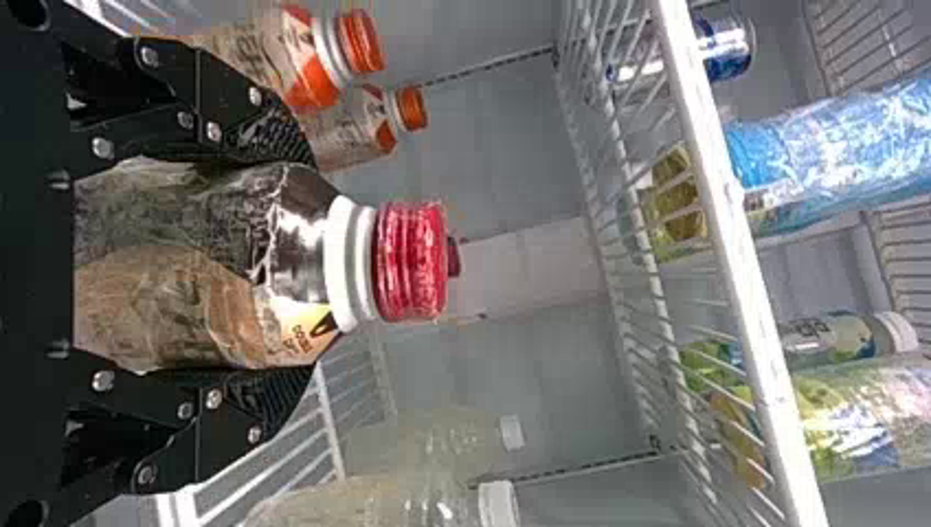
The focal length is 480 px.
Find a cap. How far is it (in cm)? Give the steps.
Location: (492, 501)
Opposite edges: (479, 503), (517, 503)
Size in pixels = 517 - 479 = 38 px
Physical size ≈ 2.1 cm
Distance from the camera = focal length · physical size / size in pixels = 480 · 2.1 / 38 = 26.5 cm
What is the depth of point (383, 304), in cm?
15.0
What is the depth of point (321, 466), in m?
0.39
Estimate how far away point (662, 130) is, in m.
0.55
